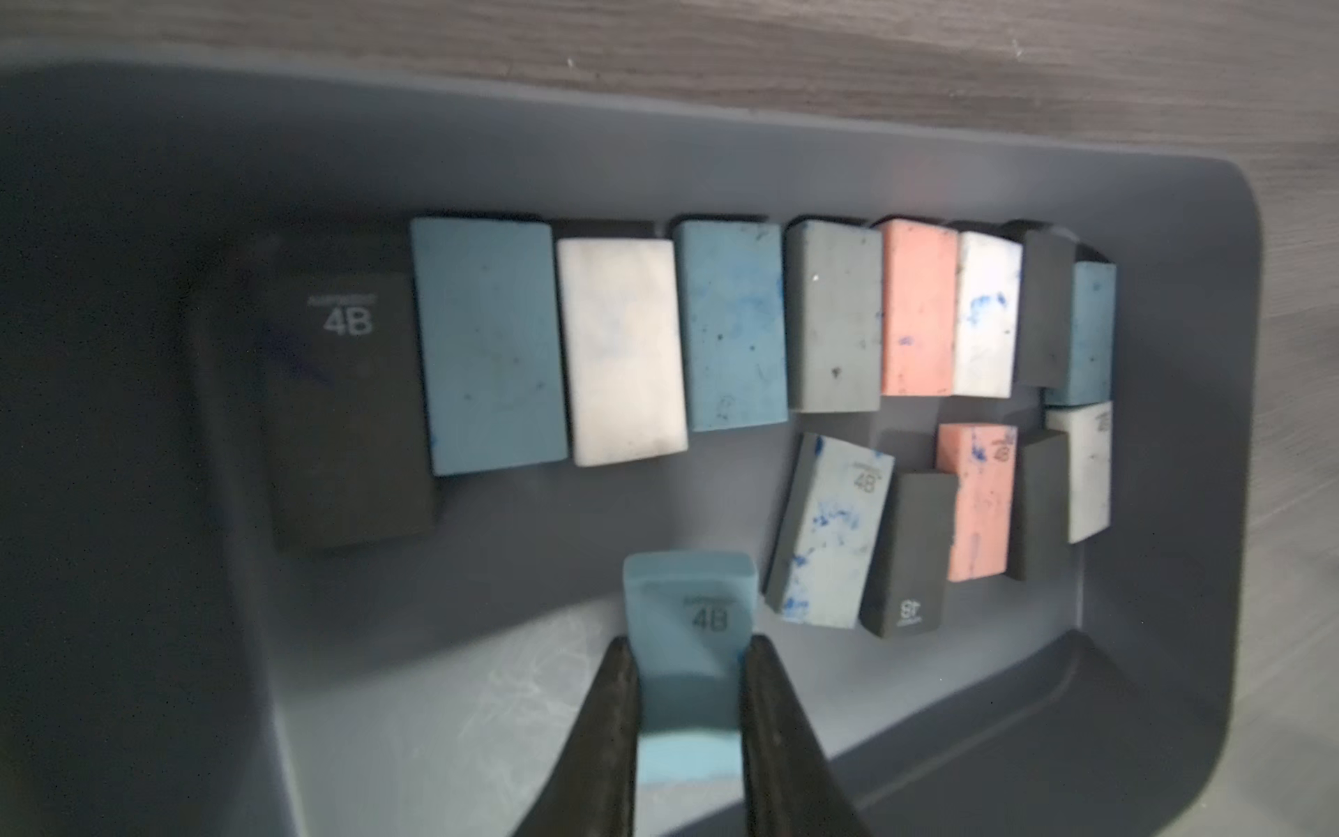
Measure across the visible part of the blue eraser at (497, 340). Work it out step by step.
Physical span ≈ 2.5 cm
Edge pixels: (421, 347), (558, 335)
Apparent span = sqrt((558 - 421)^2 + (347 - 335)^2) = 138 px
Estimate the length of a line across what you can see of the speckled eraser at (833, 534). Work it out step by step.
Physical span ≈ 2.6 cm
Edge pixels: (782, 522), (874, 545)
Apparent span = sqrt((874 - 782)^2 + (545 - 522)^2) = 95 px
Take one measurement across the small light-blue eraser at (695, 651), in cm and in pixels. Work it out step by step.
Physical span ≈ 4.2 cm
Edge pixels: (688, 551), (704, 779)
Apparent span = sqrt((704 - 688)^2 + (779 - 551)^2) = 229 px
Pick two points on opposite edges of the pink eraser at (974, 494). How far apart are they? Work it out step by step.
Physical span ≈ 4.5 cm
Edge pixels: (971, 578), (977, 424)
Apparent span = sqrt((977 - 971)^2 + (578 - 424)^2) = 154 px
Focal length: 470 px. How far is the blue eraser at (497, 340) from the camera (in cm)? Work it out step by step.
Distance from the camera = focal length * physical span / apparent span = 470 * 2.5 / 138 = 8.5 cm
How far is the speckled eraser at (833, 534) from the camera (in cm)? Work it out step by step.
Distance from the camera = focal length * physical span / apparent span = 470 * 2.6 / 95 = 12.9 cm
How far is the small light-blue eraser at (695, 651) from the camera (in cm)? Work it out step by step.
Distance from the camera = focal length * physical span / apparent span = 470 * 4.2 / 229 = 8.6 cm
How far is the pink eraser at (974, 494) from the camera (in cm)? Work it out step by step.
Distance from the camera = focal length * physical span / apparent span = 470 * 4.5 / 154 = 13.7 cm
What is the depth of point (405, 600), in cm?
9.7
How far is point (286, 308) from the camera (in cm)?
7.8
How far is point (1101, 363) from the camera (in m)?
0.161
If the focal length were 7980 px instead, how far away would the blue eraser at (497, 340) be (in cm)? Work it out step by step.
Distance from the camera = focal length * physical span / apparent span = 7980 * 2.5 / 138 = 144.6 cm
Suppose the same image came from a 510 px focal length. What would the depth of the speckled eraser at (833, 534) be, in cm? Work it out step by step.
Distance from the camera = focal length * physical span / apparent span = 510 * 2.6 / 95 = 14.0 cm
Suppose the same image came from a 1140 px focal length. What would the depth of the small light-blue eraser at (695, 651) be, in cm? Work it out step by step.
Distance from the camera = focal length * physical span / apparent span = 1140 * 4.2 / 229 = 20.9 cm
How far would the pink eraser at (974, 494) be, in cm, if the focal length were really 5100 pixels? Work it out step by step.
Distance from the camera = focal length * physical span / apparent span = 5100 * 4.5 / 154 = 149.0 cm
